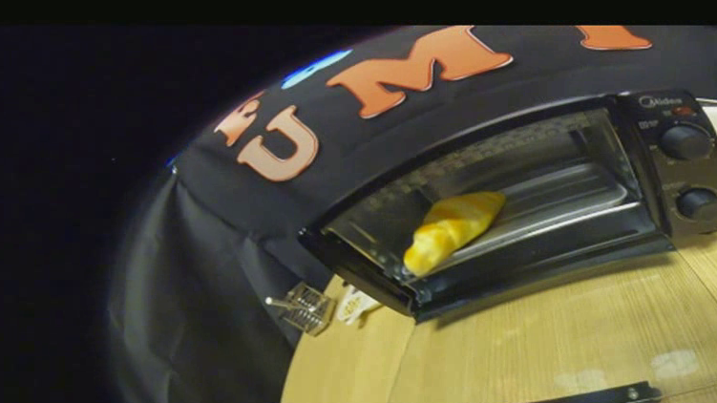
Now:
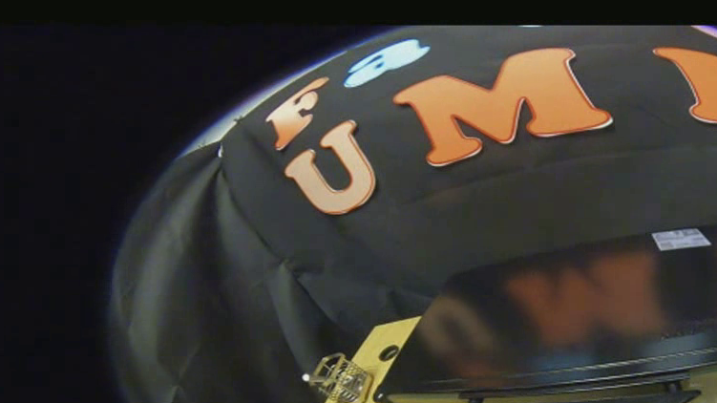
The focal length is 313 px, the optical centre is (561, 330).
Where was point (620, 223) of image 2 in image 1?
hidden
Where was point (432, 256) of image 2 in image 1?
hidden
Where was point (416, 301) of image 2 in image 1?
hidden
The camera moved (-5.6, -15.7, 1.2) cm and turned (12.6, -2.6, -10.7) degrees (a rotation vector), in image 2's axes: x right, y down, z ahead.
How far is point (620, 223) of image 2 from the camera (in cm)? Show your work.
Match in image 1: hidden, so can't triangulate
Depth ≈ 50.5 cm
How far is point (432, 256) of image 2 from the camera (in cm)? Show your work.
Match in image 1: hidden, so can't triangulate
Depth ≈ 58.9 cm
